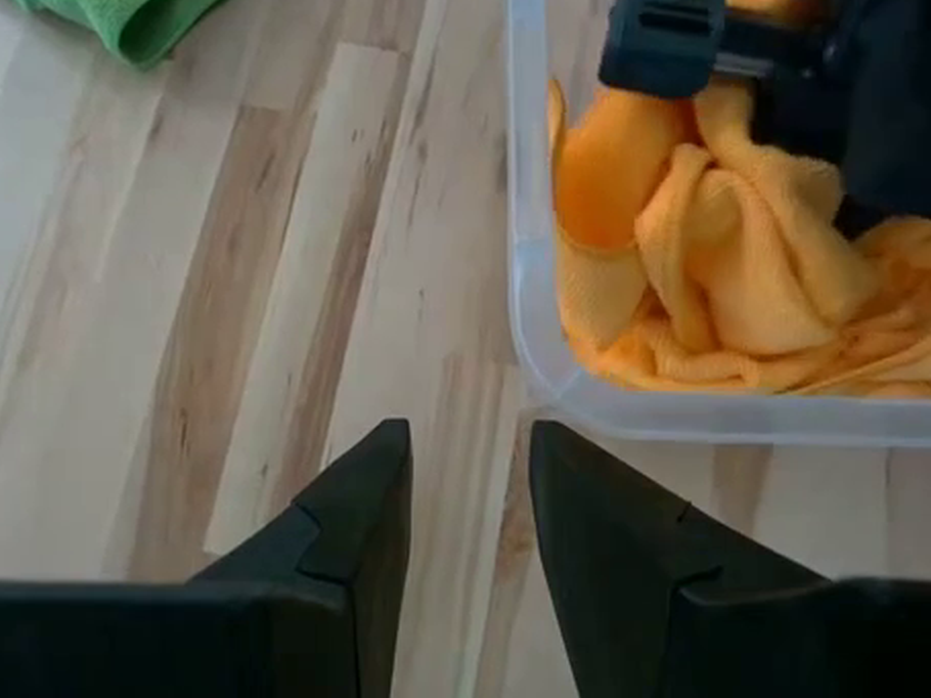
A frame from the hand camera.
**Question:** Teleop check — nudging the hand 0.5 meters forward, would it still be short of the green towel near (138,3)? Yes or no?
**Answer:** No.

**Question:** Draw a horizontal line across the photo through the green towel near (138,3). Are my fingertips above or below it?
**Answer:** The fingertips appear below the green towel near (138,3) in the photo.

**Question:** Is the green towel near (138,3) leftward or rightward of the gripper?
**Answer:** Left for the green towel near (138,3).

